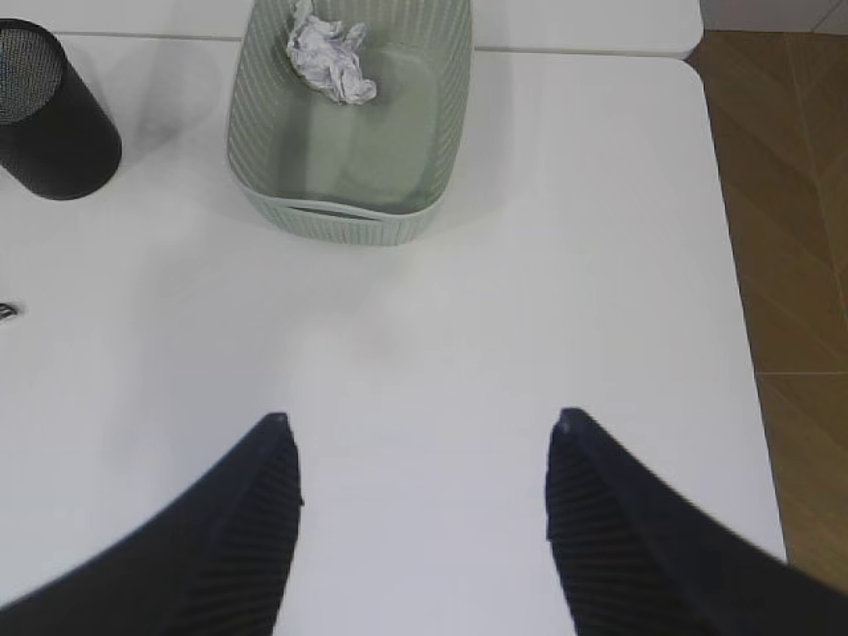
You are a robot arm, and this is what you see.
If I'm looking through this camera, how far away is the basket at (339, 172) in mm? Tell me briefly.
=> I'd say 519 millimetres.
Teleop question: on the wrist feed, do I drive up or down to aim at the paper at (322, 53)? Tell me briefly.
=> Needs to go up.
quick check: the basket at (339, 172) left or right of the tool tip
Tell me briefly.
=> Left, judging by the image.
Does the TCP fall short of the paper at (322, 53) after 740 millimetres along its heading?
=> No.
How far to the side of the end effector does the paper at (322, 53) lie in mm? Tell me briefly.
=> Should be 65 millimetres to the left.
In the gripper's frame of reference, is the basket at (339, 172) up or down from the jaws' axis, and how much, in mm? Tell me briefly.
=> The gripper should go 55 millimetres down.
